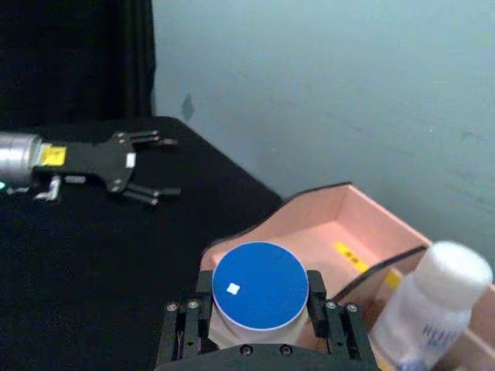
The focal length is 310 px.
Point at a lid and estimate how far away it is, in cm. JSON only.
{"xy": [452, 273], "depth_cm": 17.4}
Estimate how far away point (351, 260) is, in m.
0.331
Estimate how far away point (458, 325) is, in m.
0.184
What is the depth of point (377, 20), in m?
0.364
